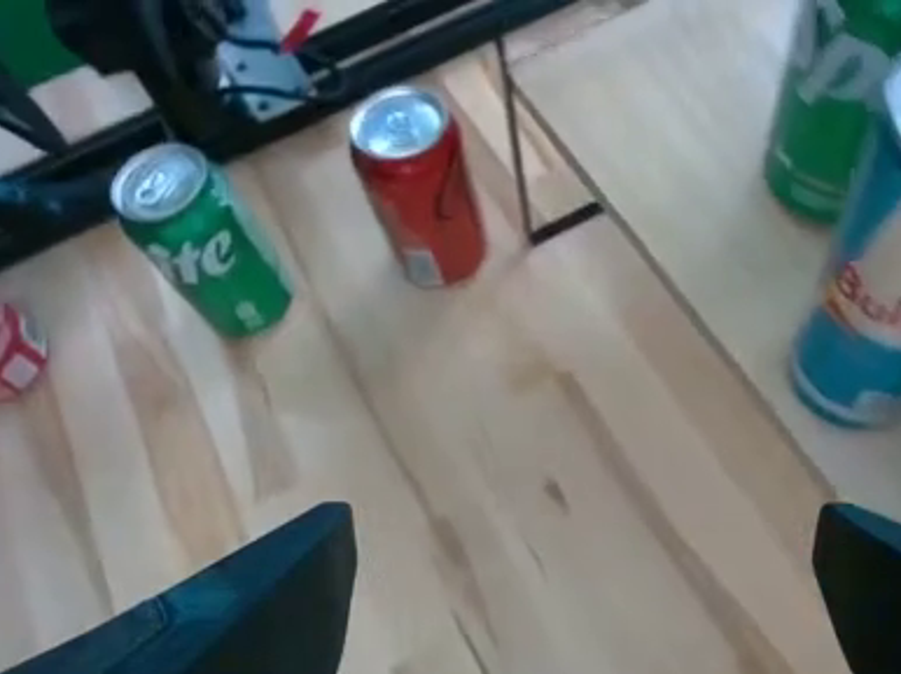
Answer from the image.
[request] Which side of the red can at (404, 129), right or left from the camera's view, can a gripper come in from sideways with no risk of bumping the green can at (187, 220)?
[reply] right
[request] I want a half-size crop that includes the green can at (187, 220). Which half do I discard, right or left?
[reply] right
